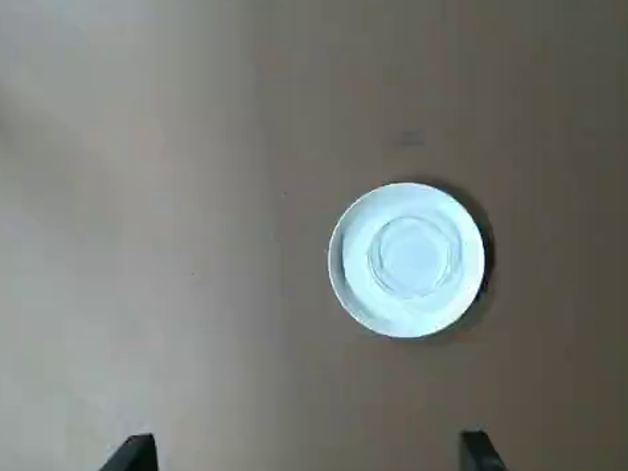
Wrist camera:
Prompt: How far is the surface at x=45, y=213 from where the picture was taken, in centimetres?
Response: around 68.0 centimetres

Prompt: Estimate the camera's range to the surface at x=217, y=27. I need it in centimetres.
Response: around 64.1 centimetres

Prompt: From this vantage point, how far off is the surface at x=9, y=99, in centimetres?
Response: around 68.0 centimetres

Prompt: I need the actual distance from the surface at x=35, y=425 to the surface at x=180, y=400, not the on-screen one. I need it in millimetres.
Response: around 208 millimetres

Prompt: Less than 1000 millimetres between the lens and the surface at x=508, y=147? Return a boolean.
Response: true

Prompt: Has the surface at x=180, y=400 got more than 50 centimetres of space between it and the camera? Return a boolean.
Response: true

